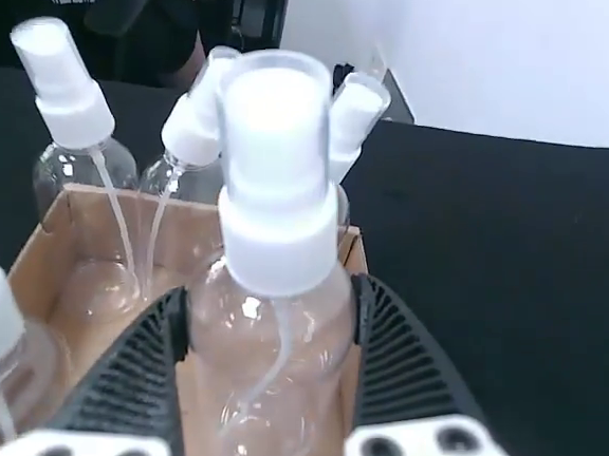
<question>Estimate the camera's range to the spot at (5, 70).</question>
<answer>About 36.0cm.</answer>
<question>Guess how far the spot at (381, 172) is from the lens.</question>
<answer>About 36.1cm.</answer>
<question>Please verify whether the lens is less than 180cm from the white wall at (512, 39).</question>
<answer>Yes.</answer>
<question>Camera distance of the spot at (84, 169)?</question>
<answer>About 18.2cm.</answer>
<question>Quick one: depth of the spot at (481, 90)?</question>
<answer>About 84.3cm.</answer>
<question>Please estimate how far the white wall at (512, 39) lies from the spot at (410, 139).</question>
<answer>About 49.0cm.</answer>
